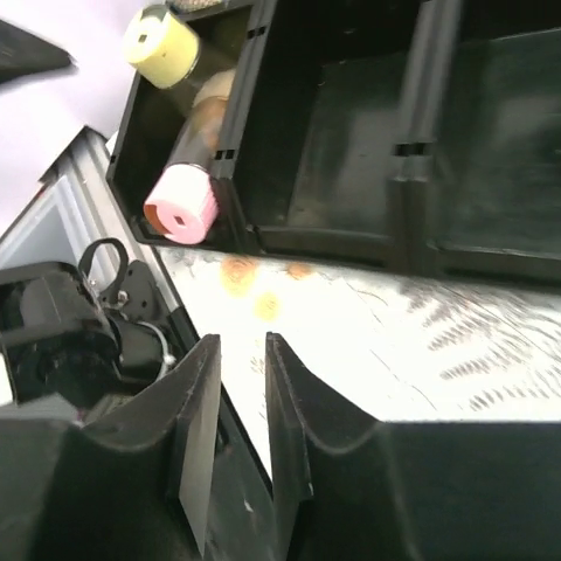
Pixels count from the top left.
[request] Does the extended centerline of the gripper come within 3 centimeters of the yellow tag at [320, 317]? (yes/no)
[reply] I don't see a yellow tag.
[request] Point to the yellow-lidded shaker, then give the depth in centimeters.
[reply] [160, 43], 31.5 centimeters
